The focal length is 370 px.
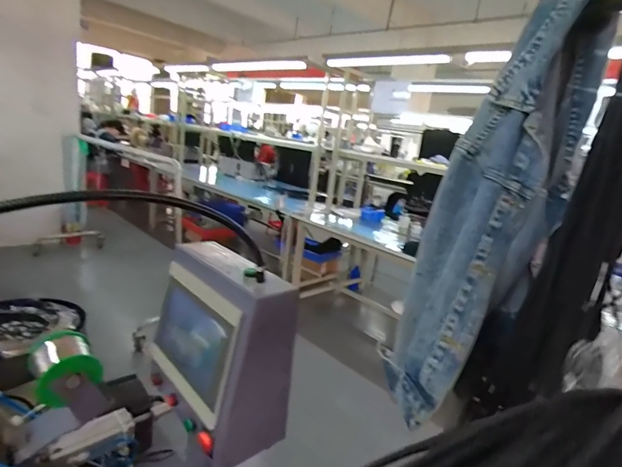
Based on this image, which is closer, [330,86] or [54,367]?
[54,367]

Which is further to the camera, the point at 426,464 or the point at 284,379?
the point at 284,379

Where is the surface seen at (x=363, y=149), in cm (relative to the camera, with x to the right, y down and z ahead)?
(36.3, -56.5, 243.7)

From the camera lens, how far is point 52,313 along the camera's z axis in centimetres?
95.5

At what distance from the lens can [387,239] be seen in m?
2.427

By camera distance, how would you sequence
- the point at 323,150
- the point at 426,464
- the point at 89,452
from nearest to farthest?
the point at 426,464 < the point at 89,452 < the point at 323,150

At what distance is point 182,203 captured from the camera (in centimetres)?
38.7

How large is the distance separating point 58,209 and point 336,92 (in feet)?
6.227

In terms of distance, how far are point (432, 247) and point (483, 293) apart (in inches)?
4.86

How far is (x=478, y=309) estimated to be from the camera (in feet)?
1.601

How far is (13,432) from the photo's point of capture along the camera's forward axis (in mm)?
520

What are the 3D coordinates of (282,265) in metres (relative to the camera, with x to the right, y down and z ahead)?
(-0.173, 0.207, 2.546)

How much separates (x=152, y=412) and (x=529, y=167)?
0.719 metres

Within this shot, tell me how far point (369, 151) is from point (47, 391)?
224.2 cm

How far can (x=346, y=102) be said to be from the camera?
250.5 cm

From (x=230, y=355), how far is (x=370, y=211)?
2212 millimetres

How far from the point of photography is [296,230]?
8.310ft

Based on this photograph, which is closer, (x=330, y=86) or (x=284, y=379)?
(x=284, y=379)

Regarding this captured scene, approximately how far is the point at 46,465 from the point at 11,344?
302 millimetres

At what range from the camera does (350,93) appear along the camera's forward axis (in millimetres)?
2543

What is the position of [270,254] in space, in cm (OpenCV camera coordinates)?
(-27.4, 14.5, 272.5)

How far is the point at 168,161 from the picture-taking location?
2.267 meters

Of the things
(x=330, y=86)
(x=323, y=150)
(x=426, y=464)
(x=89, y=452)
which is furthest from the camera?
(x=323, y=150)
